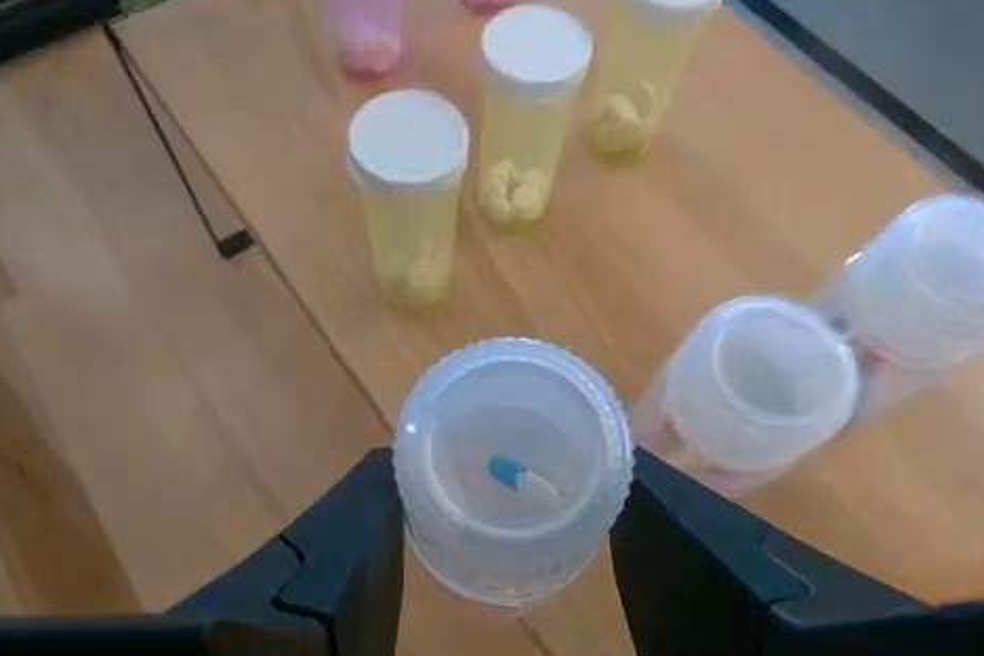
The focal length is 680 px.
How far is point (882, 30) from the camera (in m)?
1.668
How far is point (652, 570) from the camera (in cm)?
8.2
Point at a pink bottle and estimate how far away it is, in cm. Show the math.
Pixel: (369, 41)
Endpoints: (331, 27), (400, 27)
Size in pixels = 400 - 331 = 69 px
Physical size ≈ 2.3 cm
Distance from the camera = focal length × physical size / size in pixels = 680 × 2.3 / 69 = 22.7 cm
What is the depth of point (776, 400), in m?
0.125
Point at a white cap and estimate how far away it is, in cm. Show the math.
Pixel: (537, 38)
Endpoints: (482, 51), (591, 51)
Size in pixels = 591 - 482 = 109 px
Physical size ≈ 2.6 cm
Distance from the camera = focal length × physical size / size in pixels = 680 × 2.6 / 109 = 16.2 cm
